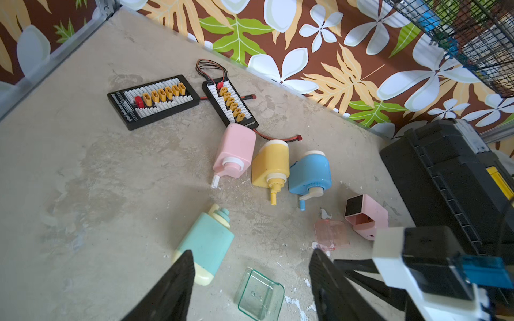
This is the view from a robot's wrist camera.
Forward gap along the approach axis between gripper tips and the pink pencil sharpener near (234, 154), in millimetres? 195
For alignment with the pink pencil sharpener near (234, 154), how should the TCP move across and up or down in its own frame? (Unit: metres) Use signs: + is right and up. -0.032, -0.037
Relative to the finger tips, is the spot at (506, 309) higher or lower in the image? lower
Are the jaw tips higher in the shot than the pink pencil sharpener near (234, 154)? no
